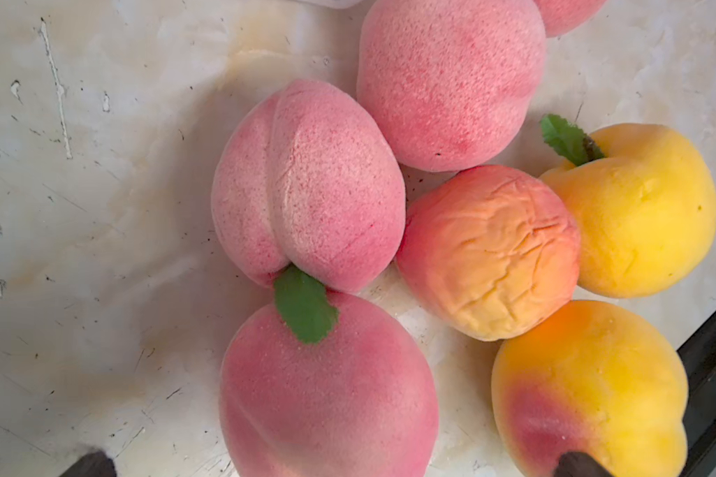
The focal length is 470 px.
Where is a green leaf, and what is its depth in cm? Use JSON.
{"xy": [307, 311], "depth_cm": 14.7}
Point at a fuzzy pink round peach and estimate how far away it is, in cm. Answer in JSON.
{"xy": [452, 57], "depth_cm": 17.3}
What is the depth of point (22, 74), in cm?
19.3
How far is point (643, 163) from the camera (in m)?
0.208
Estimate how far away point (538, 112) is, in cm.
27.9
